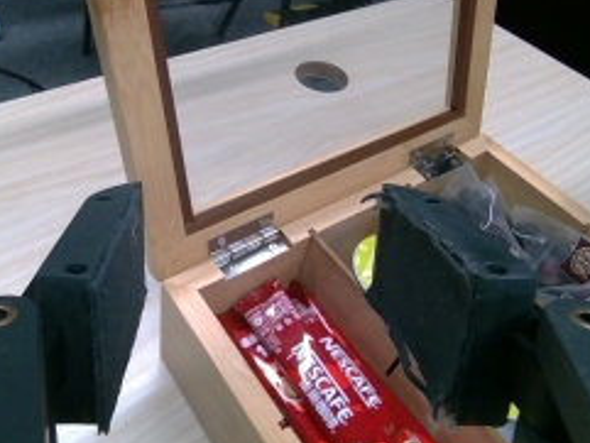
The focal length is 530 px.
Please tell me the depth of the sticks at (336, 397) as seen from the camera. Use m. 0.232
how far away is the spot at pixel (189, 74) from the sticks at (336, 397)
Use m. 0.149
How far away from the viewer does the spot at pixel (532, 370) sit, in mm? 75
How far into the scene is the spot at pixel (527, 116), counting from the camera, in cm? 50.8
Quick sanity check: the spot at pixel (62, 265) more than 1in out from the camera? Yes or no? yes
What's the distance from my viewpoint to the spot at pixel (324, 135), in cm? 27.8
